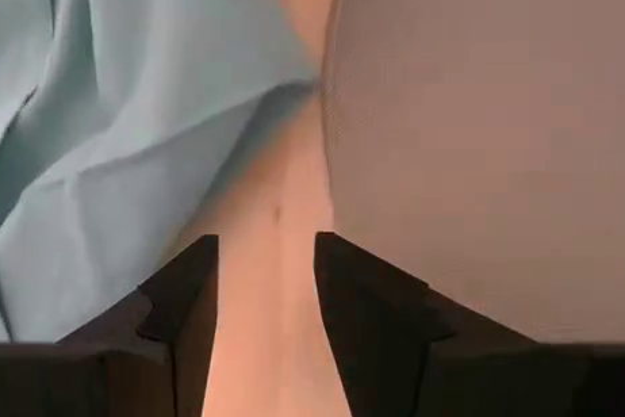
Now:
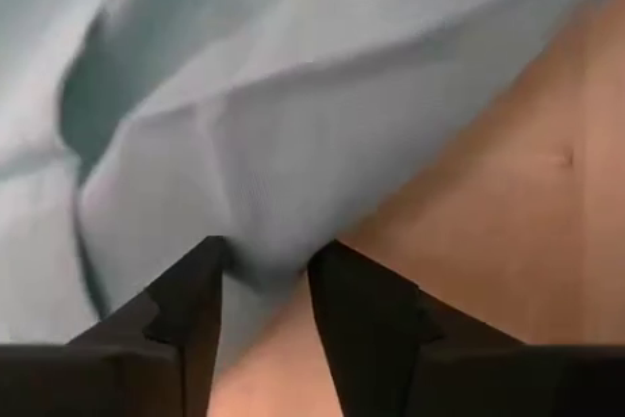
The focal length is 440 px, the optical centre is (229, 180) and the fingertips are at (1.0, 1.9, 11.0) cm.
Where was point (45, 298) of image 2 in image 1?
out of view
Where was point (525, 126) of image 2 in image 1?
[258, 196]
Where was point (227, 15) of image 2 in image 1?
[95, 118]
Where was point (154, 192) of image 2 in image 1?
[45, 242]
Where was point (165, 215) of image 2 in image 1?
[51, 257]
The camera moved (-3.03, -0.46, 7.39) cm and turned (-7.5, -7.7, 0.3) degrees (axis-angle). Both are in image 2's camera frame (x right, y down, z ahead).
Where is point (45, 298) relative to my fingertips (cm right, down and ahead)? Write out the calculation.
Same point in image 1: out of view, so can't triangulate
Depth ~ 15.8 cm
Right of the camera = (x - centre x) * depth / focal length = (45 - 229) * 15.8 / 440 = -6.6 cm
Down from the camera = (y - centre y) * depth / focal length = (298 - 180) * 15.8 / 440 = 4.2 cm
Offset = (right, down, depth) - fingertips = (-6.6, 4.2, 15.8) - (1.0, 1.9, 11.0) = (-7.6, 2.3, 4.8) cm
Between the fingers? no
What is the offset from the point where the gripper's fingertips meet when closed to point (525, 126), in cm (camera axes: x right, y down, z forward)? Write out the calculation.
Same point in image 1: (258, 196)
Lens distortion: small
Corrected for the turn = (258, 196) rotated by (7.5, 7.7, -0.3) degrees = (319, 138)
Parallax in x = 319 - 525 = -206 px
Pixels from centre = 319 - 229 = 90 px
Depth = (focal length * move right - pixels from centre * move ahead) / parallax = (440 * (-3.03) - 90 * 7.39) / (-206) = (-1333.2 - 665.1) / (-206) = -1998.3 / (-206) = 9.7 cm
Right of the camera = (x - centre x) * depth / focal length = (525 - 229) * 9.7 / 440 = 6.5 cm
Down from the camera = (y - centre y) * depth / focal length = (126 - 180) * 9.7 / 440 = -1.2 cm
Offset = (right, down, depth) - fingertips = (6.5, -1.2, 9.7) - (1.0, 1.9, 11.0) = (5.5, -3.1, -1.3) cm
Between the fingers? no
